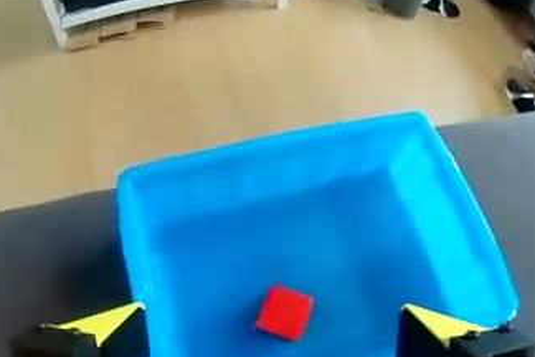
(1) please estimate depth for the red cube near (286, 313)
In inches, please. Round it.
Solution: Depth: 8 inches.
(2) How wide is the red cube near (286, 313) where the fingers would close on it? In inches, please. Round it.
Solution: 1 inch, roughly.
